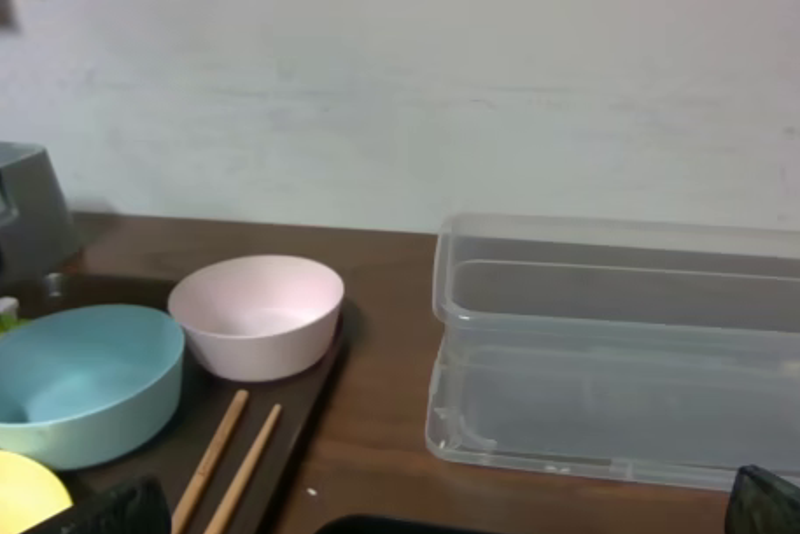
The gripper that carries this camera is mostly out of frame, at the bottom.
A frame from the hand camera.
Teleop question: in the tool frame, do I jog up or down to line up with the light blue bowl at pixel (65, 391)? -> down
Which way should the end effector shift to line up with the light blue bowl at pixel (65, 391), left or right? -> left
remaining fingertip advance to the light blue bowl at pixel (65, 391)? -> 23.8 cm
